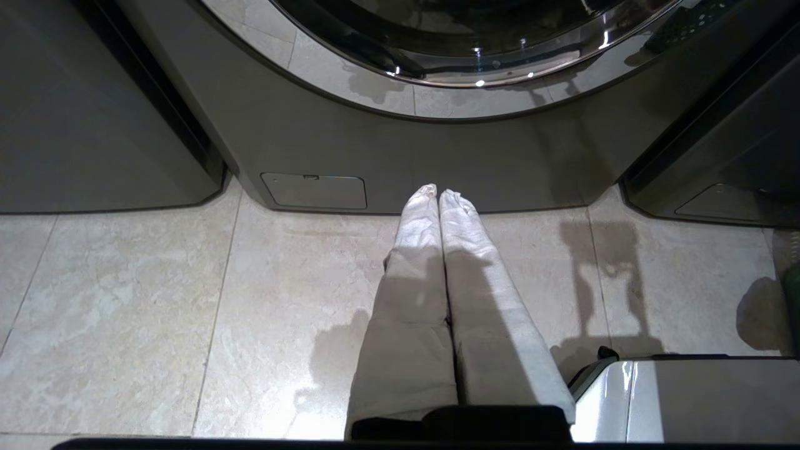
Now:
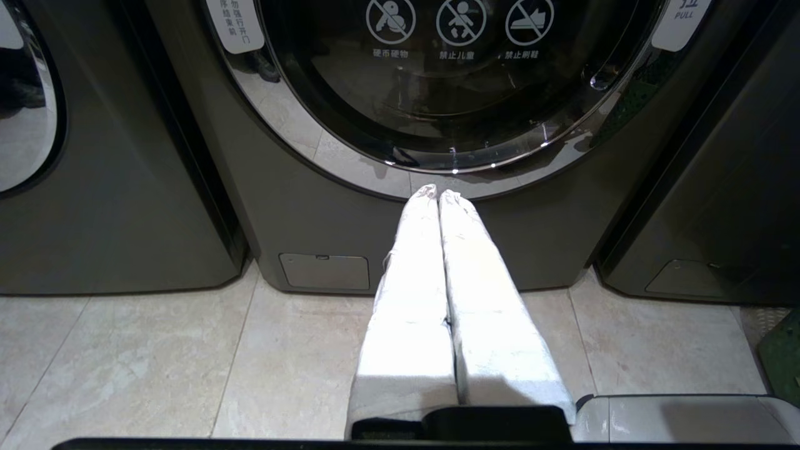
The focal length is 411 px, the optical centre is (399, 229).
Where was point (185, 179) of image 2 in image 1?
[130, 86]
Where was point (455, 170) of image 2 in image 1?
[479, 81]
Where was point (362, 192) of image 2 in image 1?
[356, 107]
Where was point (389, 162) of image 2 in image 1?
[390, 73]
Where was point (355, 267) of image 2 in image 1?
[350, 187]
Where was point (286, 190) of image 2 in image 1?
[259, 104]
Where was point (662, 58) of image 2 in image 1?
out of view
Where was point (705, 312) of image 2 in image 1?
[734, 234]
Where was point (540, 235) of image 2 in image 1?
[568, 155]
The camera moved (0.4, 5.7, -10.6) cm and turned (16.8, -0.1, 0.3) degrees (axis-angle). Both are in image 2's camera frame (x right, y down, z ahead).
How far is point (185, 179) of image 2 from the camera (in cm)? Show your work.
In image 1: (130, 86)
Lens distortion: small
Without the rotation = (130, 86) rotated by (-16.8, 0.1, -0.3) degrees = (145, 213)
Disparity in x = 145 - 185 = -40 px
Pixels from centre = 145 - 399 = -254 px
Depth = (focal length * move right - pixels from centre * move ahead) / disparity = (411 * 0.4 - (-254) * (-10.6)) / (-40) = (164.4 - 2692.4) / (-40) = -2528 / (-40) = 63.2 cm
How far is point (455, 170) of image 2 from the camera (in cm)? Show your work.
In image 1: (479, 81)
Lens distortion: small
Without the rotation = (479, 81) rotated by (-16.8, 0.1, -0.3) degrees = (475, 207)
Disparity in y = 207 - 170 = 37 px
Pixels from centre = 207 - 229 = -22 px
Depth = (focal length * move down - pixels from centre * move ahead) / disparity = (411 * 5.7 - (-22) * (-10.6)) / 37 = (2342.7 - 233.2) / 37 = 2109.5 / 37 = 57.0 cm
